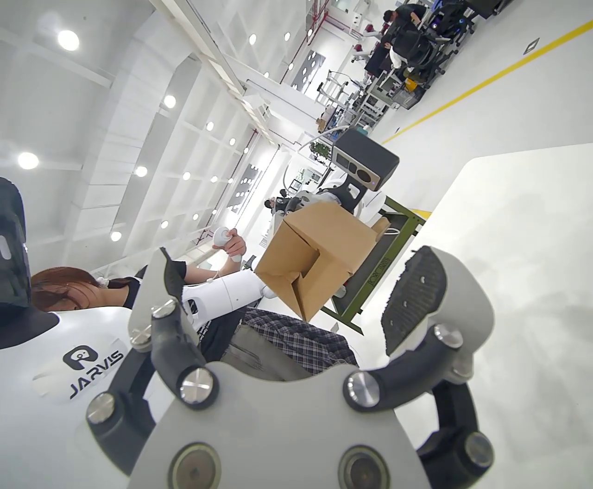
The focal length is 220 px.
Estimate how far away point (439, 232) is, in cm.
58.6
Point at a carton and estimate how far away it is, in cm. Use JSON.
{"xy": [320, 245], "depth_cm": 19.1}
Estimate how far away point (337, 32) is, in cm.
542.3
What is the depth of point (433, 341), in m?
0.064
